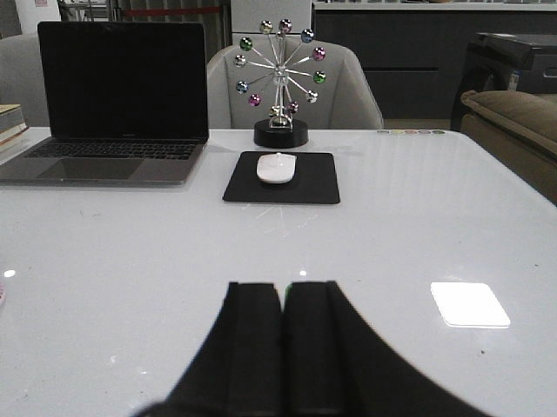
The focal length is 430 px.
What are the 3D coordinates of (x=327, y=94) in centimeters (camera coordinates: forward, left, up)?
(99.0, -11.9, 24.1)

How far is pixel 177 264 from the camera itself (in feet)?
1.484

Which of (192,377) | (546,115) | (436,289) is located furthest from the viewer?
(546,115)

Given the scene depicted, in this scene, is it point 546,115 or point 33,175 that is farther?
point 546,115

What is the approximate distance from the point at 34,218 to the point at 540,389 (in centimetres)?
55.7

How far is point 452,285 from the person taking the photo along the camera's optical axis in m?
0.420

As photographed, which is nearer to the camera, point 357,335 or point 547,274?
point 357,335

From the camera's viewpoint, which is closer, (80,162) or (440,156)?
(80,162)

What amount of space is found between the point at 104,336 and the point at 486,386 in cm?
29.9

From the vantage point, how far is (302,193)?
60.7cm

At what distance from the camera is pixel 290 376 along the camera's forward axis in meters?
0.083

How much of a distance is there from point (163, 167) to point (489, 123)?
1.185 m

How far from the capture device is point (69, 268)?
445 millimetres

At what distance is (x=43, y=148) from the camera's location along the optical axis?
0.751 m

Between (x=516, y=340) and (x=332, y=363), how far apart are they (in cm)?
33.8

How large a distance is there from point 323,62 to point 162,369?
814 millimetres

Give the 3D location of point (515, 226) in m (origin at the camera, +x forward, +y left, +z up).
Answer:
(0.527, -0.292, -0.034)

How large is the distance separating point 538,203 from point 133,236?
52.6 cm

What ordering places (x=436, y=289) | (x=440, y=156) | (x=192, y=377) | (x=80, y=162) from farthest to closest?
(x=440, y=156), (x=80, y=162), (x=436, y=289), (x=192, y=377)

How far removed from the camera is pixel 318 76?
0.781 metres

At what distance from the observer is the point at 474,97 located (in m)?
1.562

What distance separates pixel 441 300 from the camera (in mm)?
401

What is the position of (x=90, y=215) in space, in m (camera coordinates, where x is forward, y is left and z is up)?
(0.552, 0.237, -0.021)
